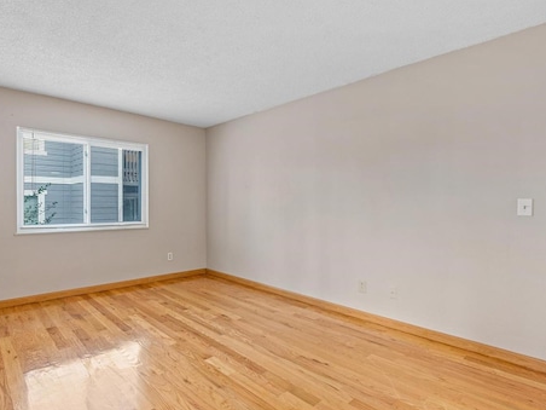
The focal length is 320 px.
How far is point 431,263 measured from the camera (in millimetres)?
2784

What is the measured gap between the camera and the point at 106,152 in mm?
4527

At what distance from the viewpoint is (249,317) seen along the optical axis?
3287 mm

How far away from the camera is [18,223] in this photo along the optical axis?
3.71 metres

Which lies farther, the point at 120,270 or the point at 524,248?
the point at 120,270

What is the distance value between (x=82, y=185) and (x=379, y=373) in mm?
4145

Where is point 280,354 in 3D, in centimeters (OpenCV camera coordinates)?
(6, 114, 246)

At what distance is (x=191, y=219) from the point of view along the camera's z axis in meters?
5.30

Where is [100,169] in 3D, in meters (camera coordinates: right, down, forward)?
(-2.37, -0.48, 4.47)

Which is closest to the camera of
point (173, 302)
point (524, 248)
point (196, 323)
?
point (524, 248)

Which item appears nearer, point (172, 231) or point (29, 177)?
point (29, 177)

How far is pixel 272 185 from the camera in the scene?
432 centimetres

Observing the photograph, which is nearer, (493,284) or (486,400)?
(486,400)

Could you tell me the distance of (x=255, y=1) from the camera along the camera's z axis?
2.07 metres

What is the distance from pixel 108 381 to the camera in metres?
2.09

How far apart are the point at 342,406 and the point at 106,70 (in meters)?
3.40

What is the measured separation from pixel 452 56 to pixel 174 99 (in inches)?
118

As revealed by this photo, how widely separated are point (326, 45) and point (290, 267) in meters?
2.54

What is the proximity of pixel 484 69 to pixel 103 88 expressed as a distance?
12.2 feet

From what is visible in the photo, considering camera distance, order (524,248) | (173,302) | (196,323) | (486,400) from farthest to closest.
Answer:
(173,302) > (196,323) > (524,248) > (486,400)

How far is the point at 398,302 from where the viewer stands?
299 centimetres

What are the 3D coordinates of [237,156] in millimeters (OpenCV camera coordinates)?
(-540, -725, 4877)

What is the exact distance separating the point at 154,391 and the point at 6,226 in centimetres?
294
